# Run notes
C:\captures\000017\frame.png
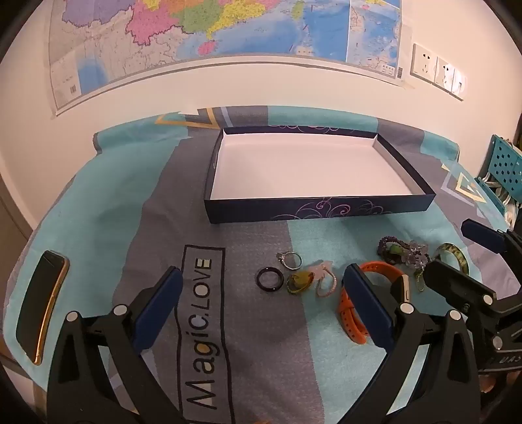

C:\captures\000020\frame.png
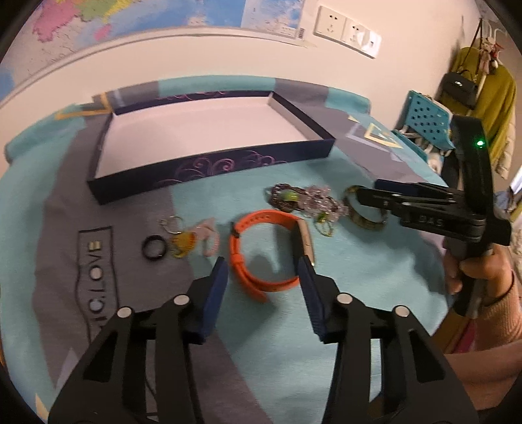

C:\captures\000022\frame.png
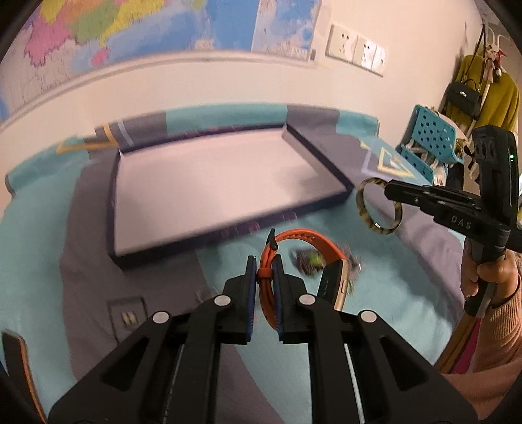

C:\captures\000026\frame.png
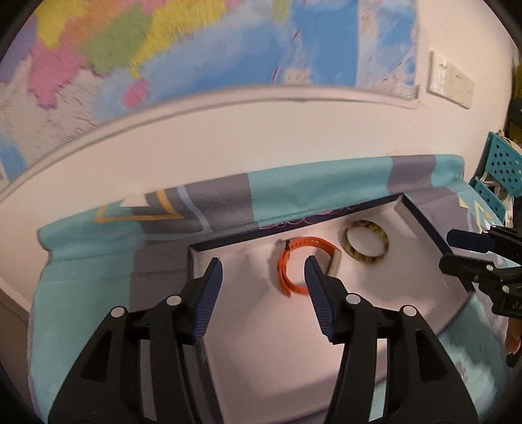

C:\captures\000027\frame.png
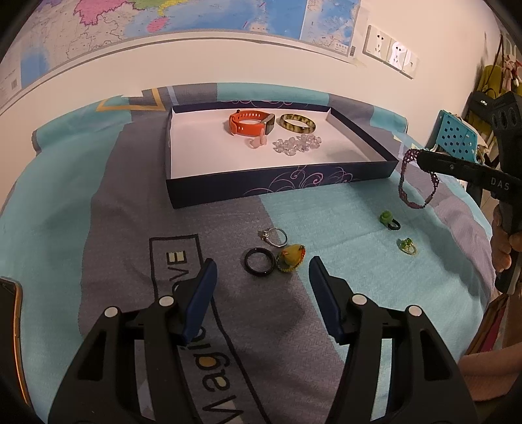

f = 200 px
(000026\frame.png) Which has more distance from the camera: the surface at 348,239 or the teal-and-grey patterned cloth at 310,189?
the teal-and-grey patterned cloth at 310,189
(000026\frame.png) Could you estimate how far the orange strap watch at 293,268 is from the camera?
0.206m
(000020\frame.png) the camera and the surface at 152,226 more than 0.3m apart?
no
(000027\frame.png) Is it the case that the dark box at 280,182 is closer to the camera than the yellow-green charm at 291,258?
no
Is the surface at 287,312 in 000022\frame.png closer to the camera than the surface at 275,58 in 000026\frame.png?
yes
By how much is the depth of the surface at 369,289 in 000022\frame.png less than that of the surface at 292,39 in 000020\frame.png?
0.145m
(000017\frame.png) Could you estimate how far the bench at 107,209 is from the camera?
0.214m
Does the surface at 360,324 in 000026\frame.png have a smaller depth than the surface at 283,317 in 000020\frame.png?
yes
